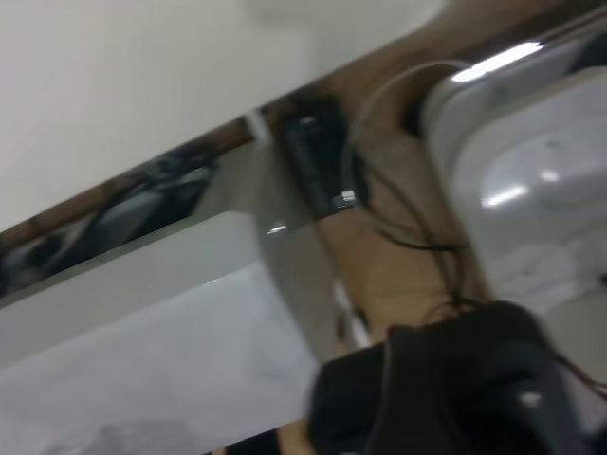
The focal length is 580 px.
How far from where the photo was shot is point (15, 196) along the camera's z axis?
1.237 feet

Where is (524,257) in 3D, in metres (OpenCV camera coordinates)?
(0.154, 0.017, 0.421)

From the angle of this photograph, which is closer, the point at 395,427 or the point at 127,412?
the point at 395,427

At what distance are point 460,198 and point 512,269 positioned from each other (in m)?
0.072

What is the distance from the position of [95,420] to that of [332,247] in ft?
0.736

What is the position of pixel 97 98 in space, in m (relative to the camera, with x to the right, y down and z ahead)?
(-0.126, -0.081, 0.348)

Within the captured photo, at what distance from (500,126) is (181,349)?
24.4 cm

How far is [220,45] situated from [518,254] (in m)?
0.251

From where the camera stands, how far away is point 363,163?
46.0 centimetres

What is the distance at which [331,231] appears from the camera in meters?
0.490

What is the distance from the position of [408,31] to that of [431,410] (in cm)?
27.6

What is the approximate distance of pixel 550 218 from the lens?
40.5 cm

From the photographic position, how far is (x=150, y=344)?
1.152ft

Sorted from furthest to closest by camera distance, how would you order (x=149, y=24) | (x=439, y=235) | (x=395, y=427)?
(x=439, y=235) > (x=149, y=24) > (x=395, y=427)

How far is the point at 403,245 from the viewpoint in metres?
0.491

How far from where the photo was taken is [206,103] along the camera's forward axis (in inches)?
13.66

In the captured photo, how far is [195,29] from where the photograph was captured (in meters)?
0.330

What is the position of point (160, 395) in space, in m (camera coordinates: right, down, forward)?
(-0.098, 0.106, 0.383)

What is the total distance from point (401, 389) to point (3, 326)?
36.7cm

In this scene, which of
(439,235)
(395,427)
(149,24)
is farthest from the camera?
(439,235)

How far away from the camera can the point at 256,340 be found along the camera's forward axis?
354mm

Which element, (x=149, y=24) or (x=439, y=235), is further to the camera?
(x=439, y=235)
